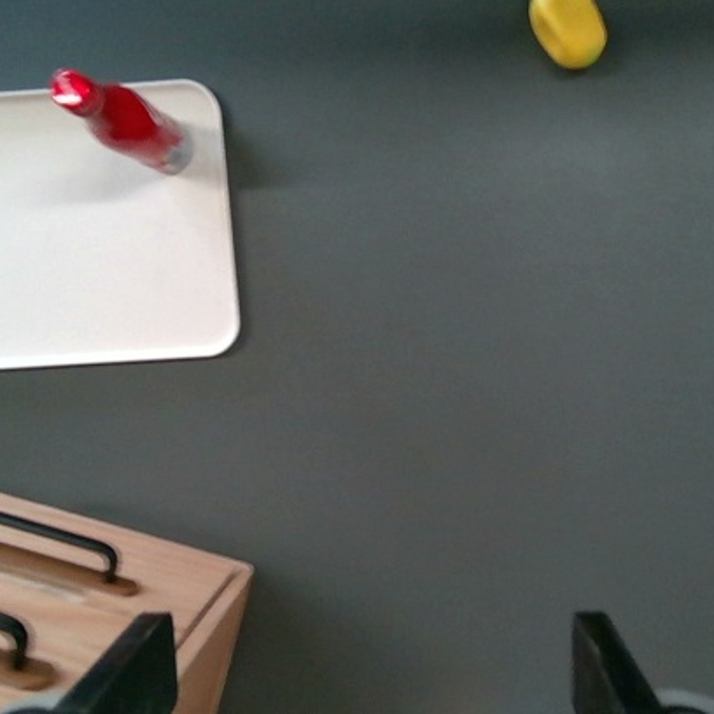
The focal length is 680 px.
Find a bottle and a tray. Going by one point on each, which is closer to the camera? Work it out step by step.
Bottle: at (123, 121), depth ≈ 51.5 cm
Tray: at (35, 233), depth ≈ 65.4 cm
Comparison: 51.5 < 65.4
Closer: bottle
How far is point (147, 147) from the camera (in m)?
0.559
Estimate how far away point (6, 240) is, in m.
0.655
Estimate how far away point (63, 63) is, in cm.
64.0
